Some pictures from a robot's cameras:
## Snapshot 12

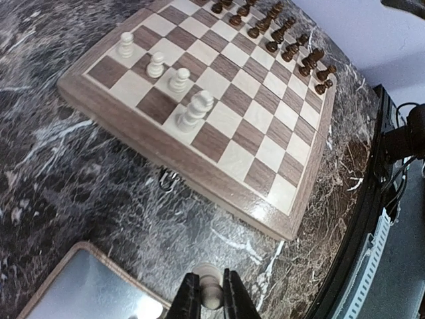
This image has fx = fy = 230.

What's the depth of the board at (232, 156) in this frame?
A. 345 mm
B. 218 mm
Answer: B
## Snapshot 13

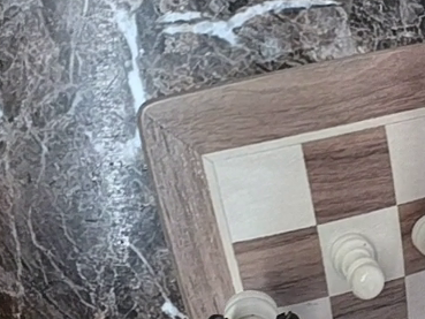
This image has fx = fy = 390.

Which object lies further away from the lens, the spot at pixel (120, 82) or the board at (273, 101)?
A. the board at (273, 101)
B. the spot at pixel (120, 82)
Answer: B
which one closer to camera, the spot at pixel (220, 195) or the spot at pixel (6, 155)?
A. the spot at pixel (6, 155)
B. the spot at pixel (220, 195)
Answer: B
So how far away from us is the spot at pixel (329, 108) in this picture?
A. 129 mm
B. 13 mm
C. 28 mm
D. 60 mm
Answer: A
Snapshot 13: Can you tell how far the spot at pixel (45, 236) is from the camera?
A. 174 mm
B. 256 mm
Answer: A
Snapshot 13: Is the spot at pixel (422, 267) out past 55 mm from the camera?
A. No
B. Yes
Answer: B
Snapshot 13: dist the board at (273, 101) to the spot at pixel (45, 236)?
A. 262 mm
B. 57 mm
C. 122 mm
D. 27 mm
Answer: C
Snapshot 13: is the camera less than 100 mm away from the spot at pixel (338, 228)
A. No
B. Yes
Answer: A
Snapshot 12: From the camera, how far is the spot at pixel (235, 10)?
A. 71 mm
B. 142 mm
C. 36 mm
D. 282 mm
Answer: D
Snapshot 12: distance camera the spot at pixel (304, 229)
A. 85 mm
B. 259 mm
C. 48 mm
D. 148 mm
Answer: B
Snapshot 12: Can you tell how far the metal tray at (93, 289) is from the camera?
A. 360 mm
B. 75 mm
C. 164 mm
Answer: C
